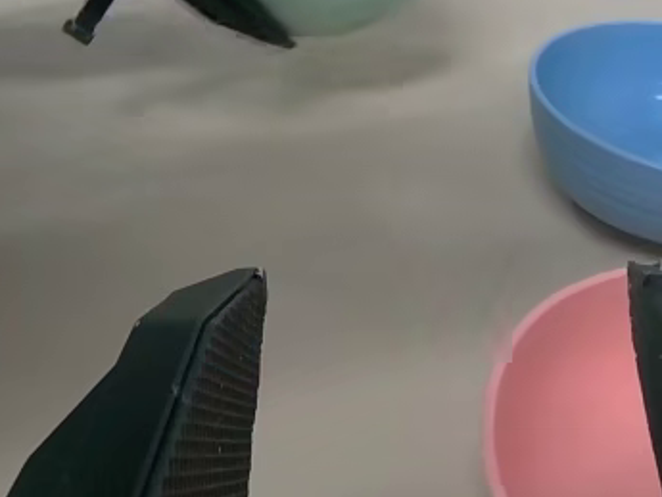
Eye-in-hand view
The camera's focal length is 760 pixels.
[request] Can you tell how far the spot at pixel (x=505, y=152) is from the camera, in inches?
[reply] 13
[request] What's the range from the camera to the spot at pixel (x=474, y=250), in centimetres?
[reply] 29
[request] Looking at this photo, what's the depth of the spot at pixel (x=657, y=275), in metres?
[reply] 0.09
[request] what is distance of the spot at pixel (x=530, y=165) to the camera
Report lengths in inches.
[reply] 13
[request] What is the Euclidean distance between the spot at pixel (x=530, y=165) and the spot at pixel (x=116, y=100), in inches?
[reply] 8
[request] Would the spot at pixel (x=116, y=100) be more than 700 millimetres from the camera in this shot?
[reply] no
